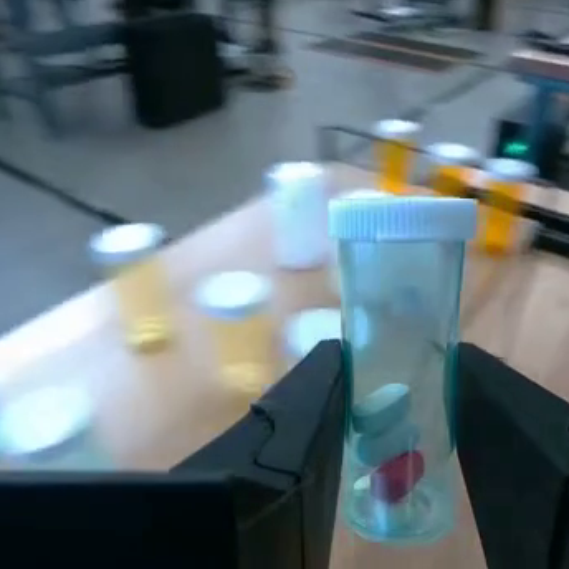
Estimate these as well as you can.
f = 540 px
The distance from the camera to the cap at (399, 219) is 0.09 metres.
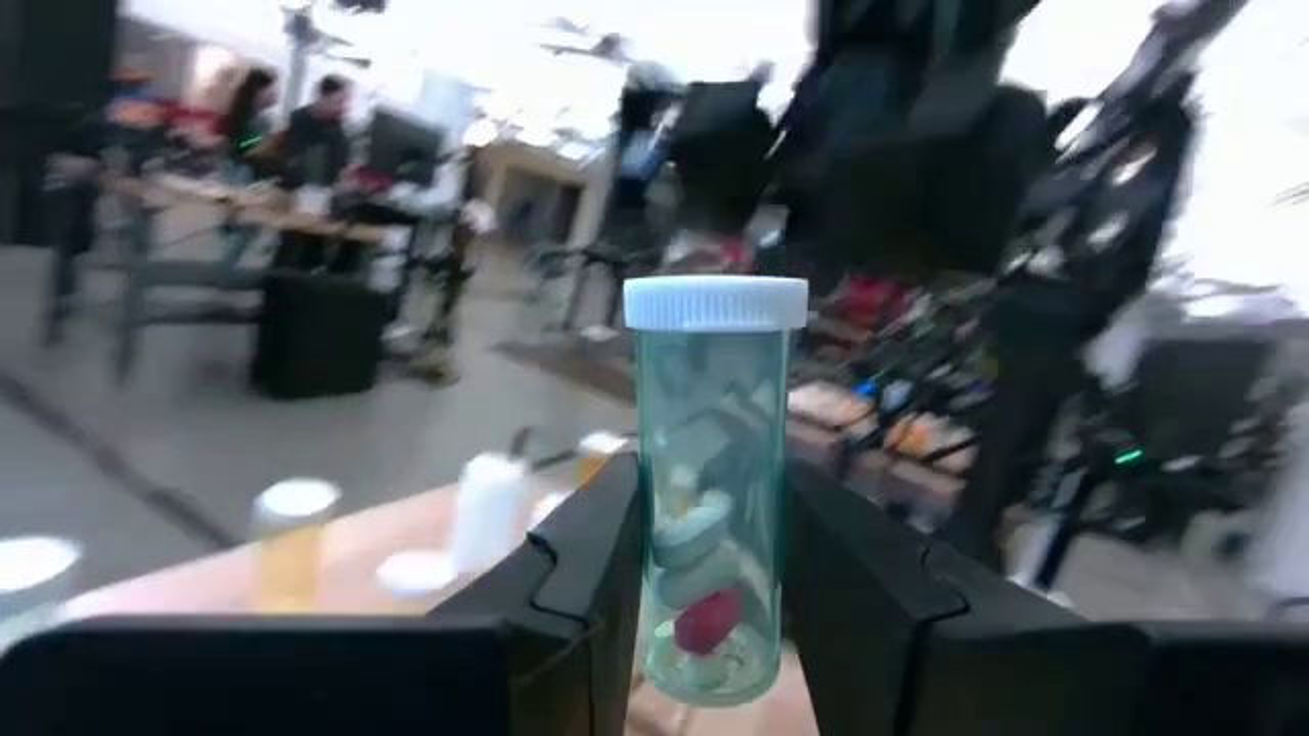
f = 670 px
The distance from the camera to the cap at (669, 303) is 0.09 metres.
